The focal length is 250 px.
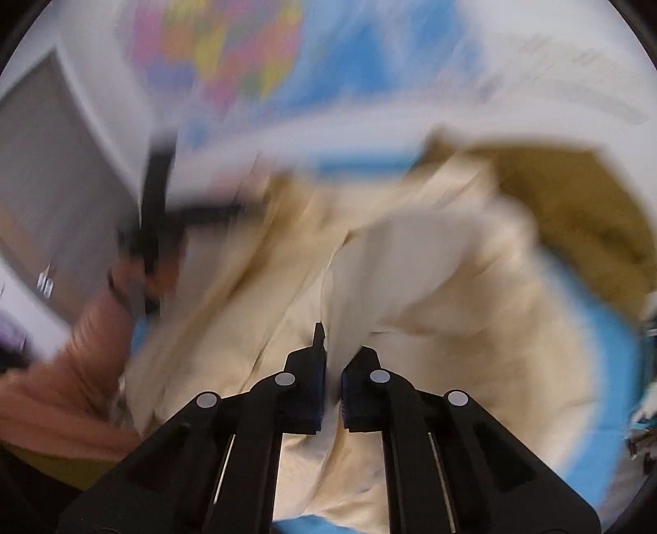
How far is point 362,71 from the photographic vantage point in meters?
0.28

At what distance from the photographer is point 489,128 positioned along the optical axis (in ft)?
0.86

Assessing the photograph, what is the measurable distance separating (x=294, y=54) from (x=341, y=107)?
12.2 cm

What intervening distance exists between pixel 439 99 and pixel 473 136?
7.2cm

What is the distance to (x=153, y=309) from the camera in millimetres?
224

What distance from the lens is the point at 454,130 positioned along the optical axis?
29.4 cm

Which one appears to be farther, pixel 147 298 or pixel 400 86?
pixel 400 86

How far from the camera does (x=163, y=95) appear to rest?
453mm

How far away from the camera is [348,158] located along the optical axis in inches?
17.02

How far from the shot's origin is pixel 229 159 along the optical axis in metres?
0.58

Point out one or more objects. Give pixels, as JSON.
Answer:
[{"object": "cream coat", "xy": [451, 288]}]

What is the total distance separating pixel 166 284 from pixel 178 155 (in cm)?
65.2

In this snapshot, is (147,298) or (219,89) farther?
(219,89)

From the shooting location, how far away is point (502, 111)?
0.23m

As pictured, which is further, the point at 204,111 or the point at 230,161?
the point at 230,161

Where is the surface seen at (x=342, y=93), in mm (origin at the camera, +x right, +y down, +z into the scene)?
(20, -265, 328)

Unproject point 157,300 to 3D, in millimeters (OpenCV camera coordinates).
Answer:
(-184, 38, 225)

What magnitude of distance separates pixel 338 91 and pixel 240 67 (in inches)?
7.87
